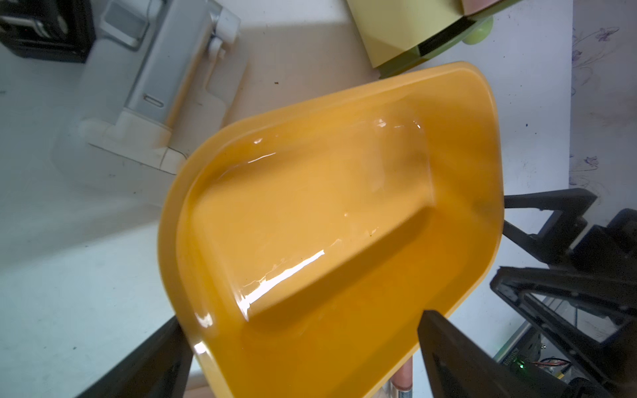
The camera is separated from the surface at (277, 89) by 0.16 metres.
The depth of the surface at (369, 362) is 0.16 metres.
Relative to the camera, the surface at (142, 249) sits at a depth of 0.13 metres.
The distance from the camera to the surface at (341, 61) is 0.18 metres.
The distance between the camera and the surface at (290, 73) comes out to 0.16 metres.
